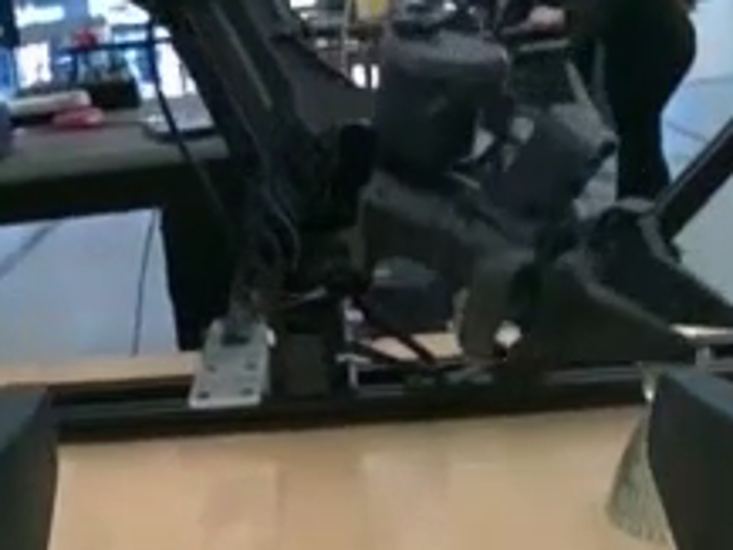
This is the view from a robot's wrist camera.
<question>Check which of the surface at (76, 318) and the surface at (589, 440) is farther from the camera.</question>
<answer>the surface at (76, 318)</answer>
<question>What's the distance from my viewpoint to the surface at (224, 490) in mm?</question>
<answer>about 662 millimetres</answer>
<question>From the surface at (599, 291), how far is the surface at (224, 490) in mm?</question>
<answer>about 259 millimetres</answer>
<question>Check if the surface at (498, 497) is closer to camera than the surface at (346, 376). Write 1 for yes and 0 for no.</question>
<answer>1</answer>
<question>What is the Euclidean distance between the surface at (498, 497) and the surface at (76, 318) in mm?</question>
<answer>about 3408 millimetres</answer>
